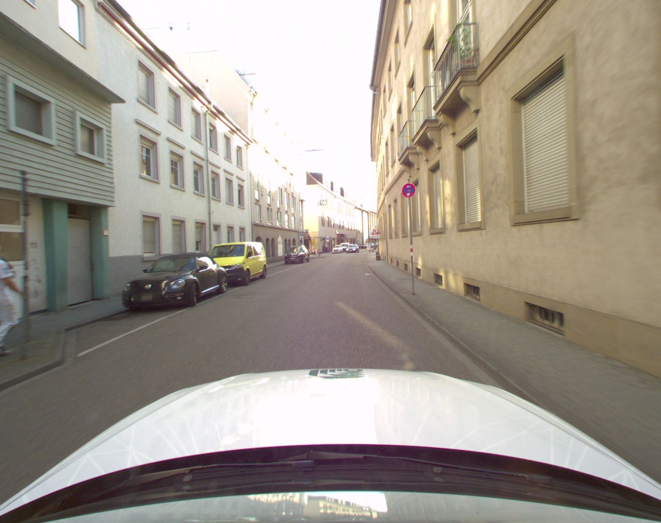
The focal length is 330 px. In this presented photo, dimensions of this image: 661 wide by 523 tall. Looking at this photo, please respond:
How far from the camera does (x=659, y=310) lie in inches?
132

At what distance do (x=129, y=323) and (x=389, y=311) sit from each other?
588cm

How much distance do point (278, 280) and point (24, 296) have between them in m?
11.1

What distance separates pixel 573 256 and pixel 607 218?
2.46ft

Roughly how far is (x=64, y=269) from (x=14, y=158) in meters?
3.05

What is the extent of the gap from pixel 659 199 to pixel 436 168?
26.7 feet

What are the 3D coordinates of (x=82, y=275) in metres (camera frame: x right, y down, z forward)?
(-7.58, 0.39, 10.09)

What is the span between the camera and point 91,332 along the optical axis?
6.80m

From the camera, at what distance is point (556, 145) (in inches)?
195

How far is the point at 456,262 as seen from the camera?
29.7 ft

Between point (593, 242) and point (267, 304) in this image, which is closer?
point (593, 242)

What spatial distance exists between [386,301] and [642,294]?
576cm

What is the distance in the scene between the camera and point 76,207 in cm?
1035

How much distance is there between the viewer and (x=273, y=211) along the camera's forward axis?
107ft

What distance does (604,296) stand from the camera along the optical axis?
13.2 feet

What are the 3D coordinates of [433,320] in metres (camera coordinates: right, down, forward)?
(1.97, 1.09, 6.39)

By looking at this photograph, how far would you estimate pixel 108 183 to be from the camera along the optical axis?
10.5m

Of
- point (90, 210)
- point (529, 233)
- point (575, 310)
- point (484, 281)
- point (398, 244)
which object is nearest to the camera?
point (575, 310)

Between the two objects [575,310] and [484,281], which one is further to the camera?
[484,281]

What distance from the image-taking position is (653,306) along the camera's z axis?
341cm

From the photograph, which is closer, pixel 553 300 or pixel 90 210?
pixel 553 300

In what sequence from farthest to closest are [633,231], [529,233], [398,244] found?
[398,244] > [529,233] > [633,231]

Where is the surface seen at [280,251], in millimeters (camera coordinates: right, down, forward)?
(-5301, -1118, 34802)
